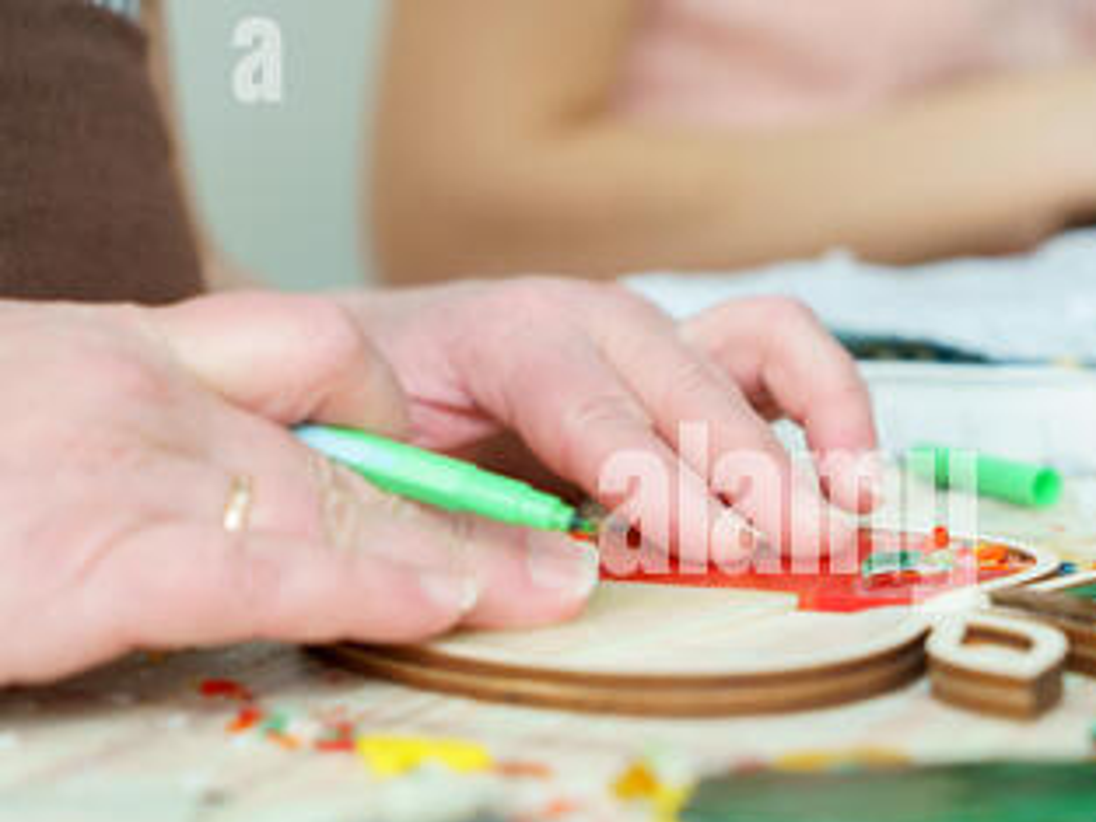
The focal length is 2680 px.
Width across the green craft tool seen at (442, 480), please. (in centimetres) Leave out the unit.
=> 1.0
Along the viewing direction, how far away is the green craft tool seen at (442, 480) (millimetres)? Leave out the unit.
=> 538
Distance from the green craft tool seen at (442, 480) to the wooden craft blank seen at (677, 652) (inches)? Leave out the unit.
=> 2.6
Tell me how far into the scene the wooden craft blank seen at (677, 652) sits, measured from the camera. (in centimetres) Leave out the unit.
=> 51.0
